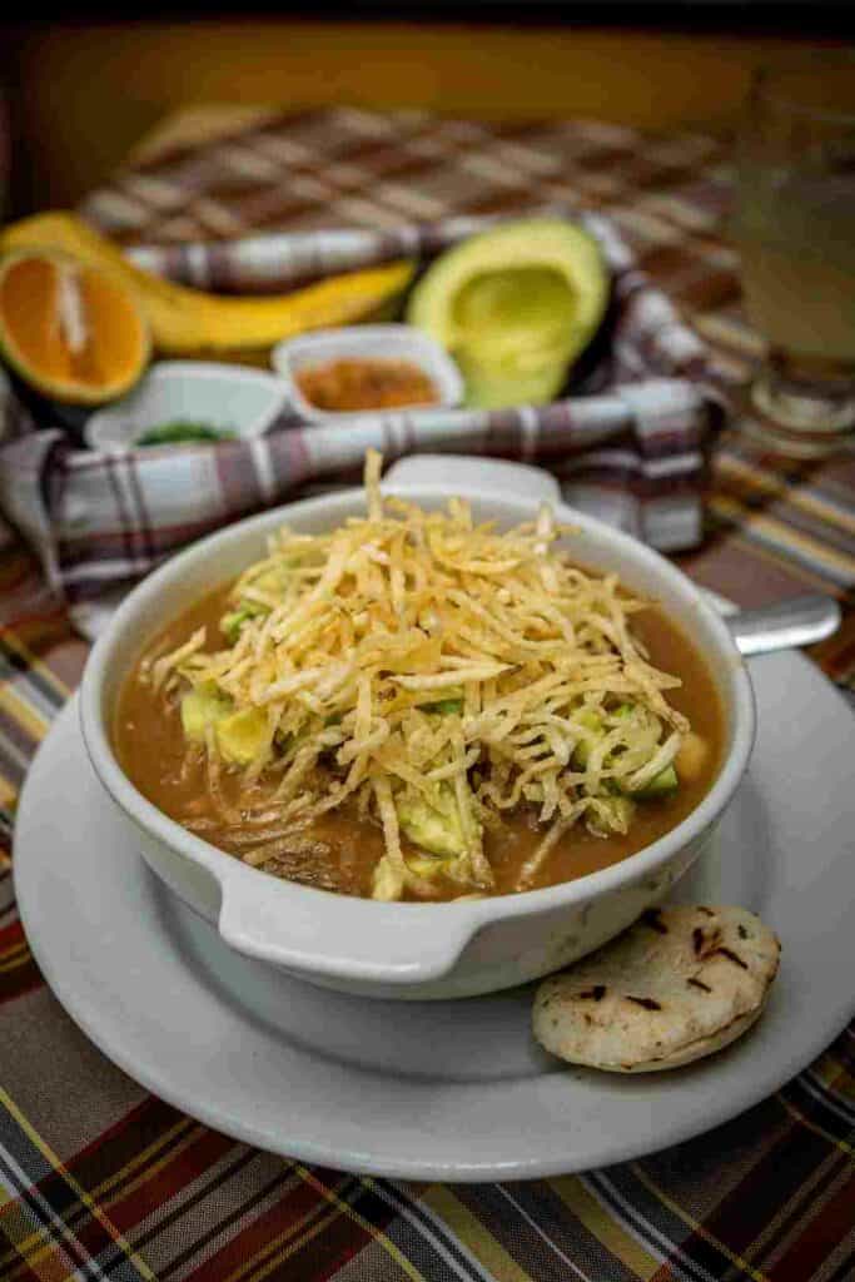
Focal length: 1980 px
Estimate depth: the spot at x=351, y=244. 80.6 centimeters
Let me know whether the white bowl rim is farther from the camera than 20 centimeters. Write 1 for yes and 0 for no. 1
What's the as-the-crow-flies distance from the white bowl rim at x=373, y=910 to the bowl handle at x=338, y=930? 0.9 centimeters
